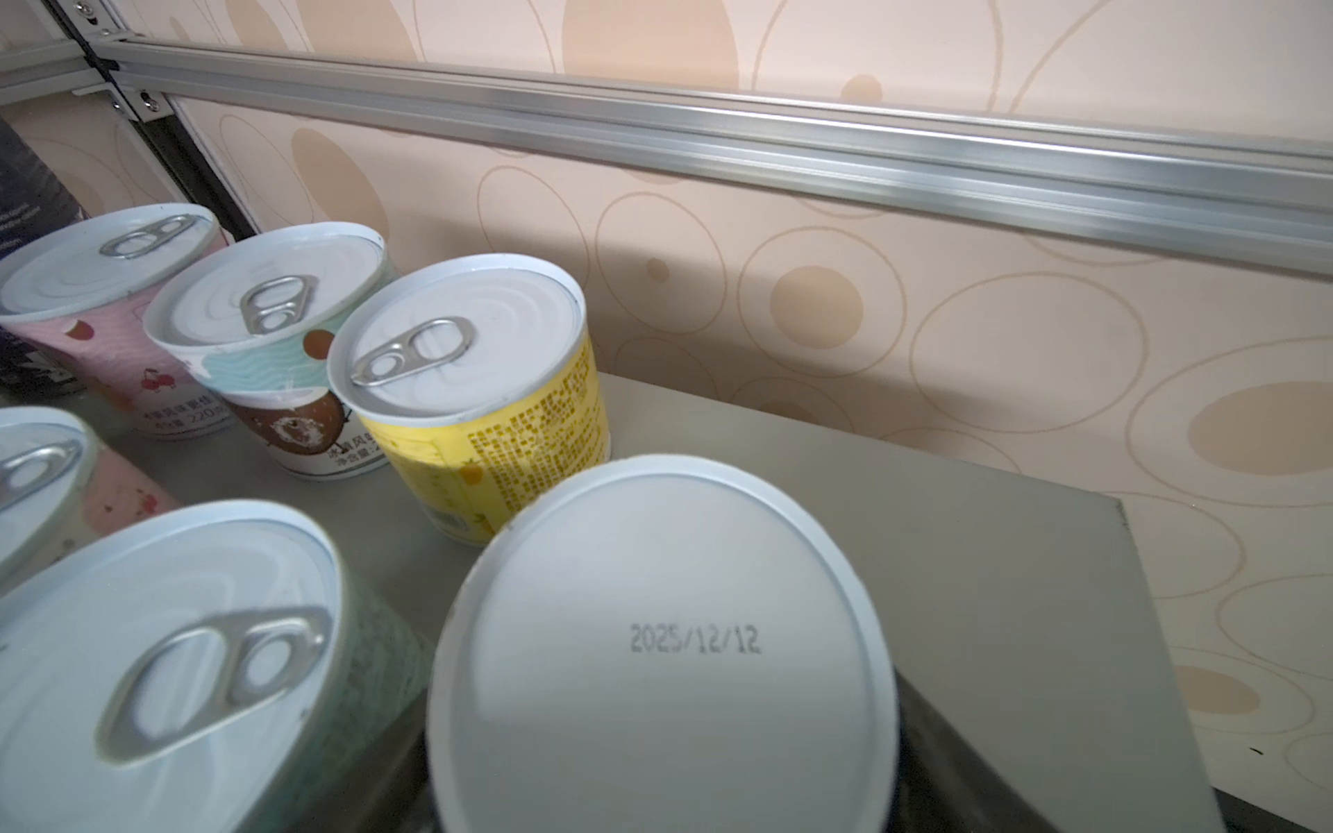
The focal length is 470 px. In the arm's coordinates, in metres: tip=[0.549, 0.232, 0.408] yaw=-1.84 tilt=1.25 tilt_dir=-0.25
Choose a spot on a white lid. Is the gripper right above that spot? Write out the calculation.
White lid: pixel (210, 559)
Going straight down, the gripper lands at: (661, 677)
Gap right in the picture ≈ -0.091 m
Gap up in the picture ≈ 0.016 m
Picture right, in the arm's axes = (cos(yaw), sin(yaw)) = (cos(-1.84), sin(-1.84)) = (-0.266, -0.964)
Picture up, in the arm's axes = (-sin(yaw), cos(yaw)) = (0.964, -0.266)
Move = gap right × picture right + gap up × picture up = -0.091 × (-0.266, -0.964) + 0.016 × (0.964, -0.266) = (0.040, 0.083) m
Target = tip + move = (0.549, 0.232) + (0.040, 0.083) = (0.589, 0.315) m
Distance to move = √(0.040² + 0.083²) = 0.092 m
Lined up (within 0.02 m)? 0.092 ≥ 0.02, so no
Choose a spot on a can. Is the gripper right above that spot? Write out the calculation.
Can: pixel (460, 359)
Going straight down, the gripper lands at: (661, 677)
Gap right in the picture ≈ -0.057 m
Gap up in the picture ≈ 0.074 m
Picture right, in the arm's axes = (cos(yaw), sin(yaw)) = (cos(-1.84), sin(-1.84)) = (-0.266, -0.964)
Picture up, in the arm's axes = (-sin(yaw), cos(yaw)) = (0.964, -0.266)
Move = gap right × picture right + gap up × picture up = -0.057 × (-0.266, -0.964) + 0.074 × (0.964, -0.266) = (0.086, 0.035) m
Target = tip + move = (0.549, 0.232) + (0.086, 0.035) = (0.635, 0.267) m
Distance to move = √(0.086² + 0.035²) = 0.093 m
Lined up (within 0.02 m)? 0.093 ≥ 0.02, so no
